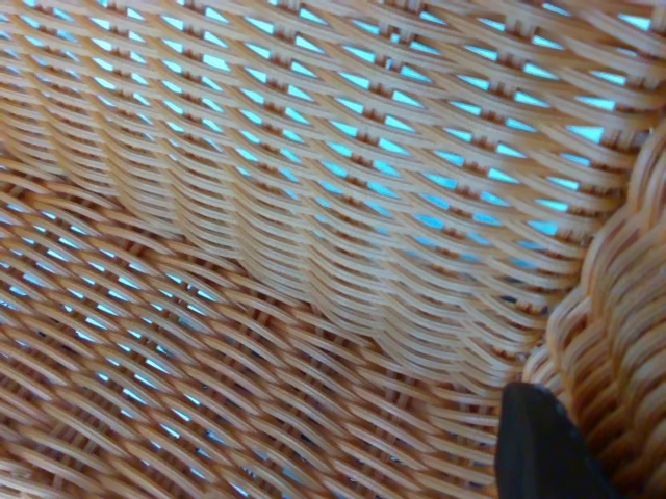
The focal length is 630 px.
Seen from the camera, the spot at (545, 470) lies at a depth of 91 mm.
